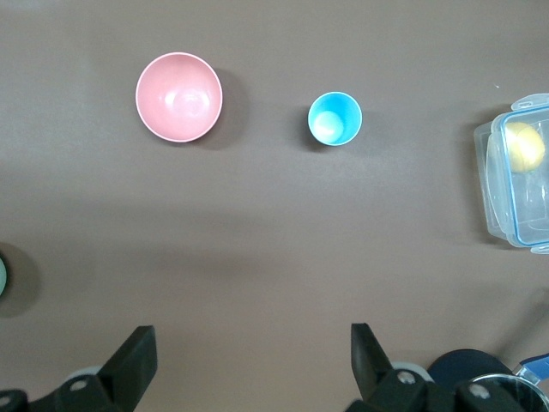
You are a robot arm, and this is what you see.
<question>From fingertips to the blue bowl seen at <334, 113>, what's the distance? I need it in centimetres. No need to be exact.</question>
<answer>45</answer>
